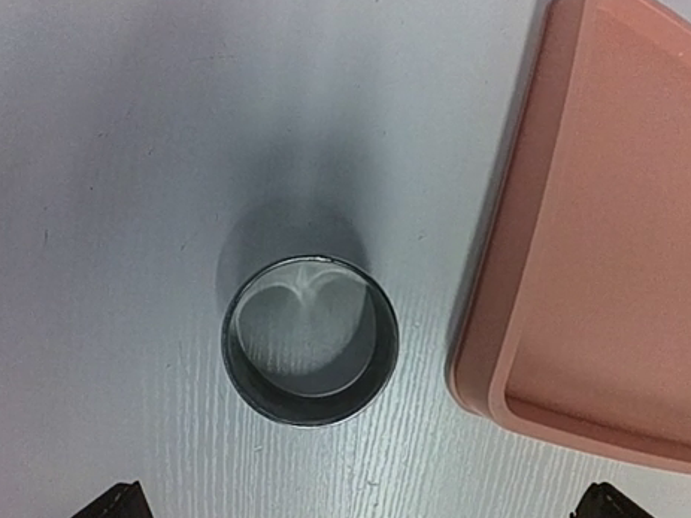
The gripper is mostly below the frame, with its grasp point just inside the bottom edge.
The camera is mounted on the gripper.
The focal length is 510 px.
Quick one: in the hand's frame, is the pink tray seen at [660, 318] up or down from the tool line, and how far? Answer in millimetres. Down by 45 millimetres.
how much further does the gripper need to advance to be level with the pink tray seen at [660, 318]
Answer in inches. 5.5 inches.
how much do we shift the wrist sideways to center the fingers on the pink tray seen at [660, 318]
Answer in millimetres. Right by 155 millimetres.
